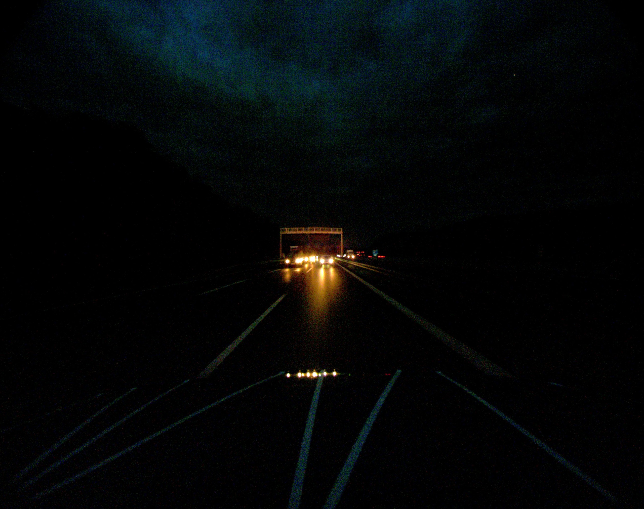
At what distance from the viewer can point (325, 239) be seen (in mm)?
64321

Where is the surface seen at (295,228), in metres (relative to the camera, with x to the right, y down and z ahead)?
(-7.56, -7.81, 61.38)

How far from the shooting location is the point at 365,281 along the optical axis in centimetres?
1333

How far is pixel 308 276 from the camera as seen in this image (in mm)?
16881

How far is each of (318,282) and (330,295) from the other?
4.83 metres

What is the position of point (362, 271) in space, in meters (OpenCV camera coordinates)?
(3.25, 1.16, 18.83)

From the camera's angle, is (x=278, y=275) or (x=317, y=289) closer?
(x=317, y=289)

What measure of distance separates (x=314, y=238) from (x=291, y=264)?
3190 centimetres

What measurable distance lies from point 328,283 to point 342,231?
161 ft

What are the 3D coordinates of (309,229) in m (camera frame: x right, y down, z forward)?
(-3.67, -7.40, 60.34)

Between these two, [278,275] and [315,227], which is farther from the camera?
[315,227]

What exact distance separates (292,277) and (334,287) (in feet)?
20.4

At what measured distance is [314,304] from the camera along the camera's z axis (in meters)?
7.71

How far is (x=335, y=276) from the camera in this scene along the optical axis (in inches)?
668

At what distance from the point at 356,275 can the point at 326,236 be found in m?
44.8

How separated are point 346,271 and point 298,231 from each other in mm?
40848

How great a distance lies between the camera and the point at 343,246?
197 ft

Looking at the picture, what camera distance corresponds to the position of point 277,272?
22.2 metres

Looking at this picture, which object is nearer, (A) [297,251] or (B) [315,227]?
(A) [297,251]

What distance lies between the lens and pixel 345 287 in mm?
11299

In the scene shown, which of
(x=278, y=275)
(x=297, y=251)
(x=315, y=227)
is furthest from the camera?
(x=315, y=227)

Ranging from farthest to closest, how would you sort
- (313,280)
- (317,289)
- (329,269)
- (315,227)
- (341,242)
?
(341,242), (315,227), (329,269), (313,280), (317,289)

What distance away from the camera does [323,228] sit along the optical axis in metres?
61.2
